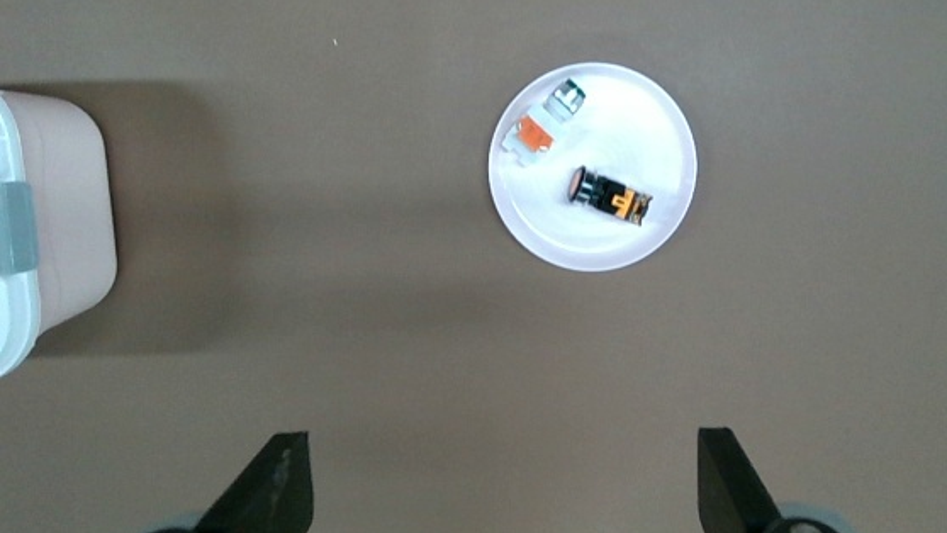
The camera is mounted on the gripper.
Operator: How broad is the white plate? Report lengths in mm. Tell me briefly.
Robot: The white plate measures 189 mm across.
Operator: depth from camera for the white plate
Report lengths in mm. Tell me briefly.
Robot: Measured from the camera, the white plate is 596 mm away.
